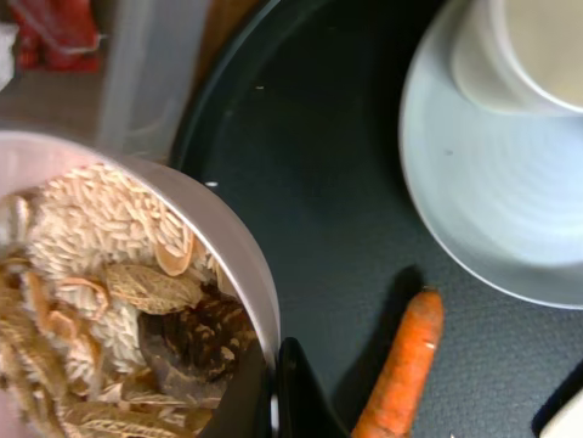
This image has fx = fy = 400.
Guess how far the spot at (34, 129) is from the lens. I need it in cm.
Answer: 24.2 cm
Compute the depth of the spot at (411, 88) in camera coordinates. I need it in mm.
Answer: 210 mm
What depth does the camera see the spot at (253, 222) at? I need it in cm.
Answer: 23.7 cm
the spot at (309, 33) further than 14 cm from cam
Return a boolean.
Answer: true
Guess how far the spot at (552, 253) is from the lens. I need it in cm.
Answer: 22.3 cm
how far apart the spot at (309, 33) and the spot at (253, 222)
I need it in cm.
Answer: 11.1 cm
